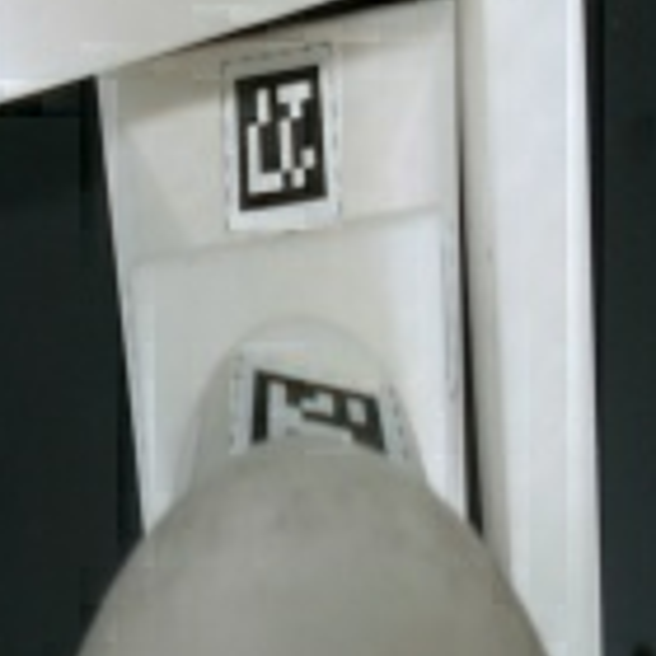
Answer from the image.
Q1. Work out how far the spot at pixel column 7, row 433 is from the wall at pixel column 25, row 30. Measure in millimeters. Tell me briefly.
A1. Just about 75 mm.

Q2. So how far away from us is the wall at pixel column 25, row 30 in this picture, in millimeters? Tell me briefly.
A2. It's about 148 mm away.

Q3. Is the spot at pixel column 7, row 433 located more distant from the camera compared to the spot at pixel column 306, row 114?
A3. Yes.

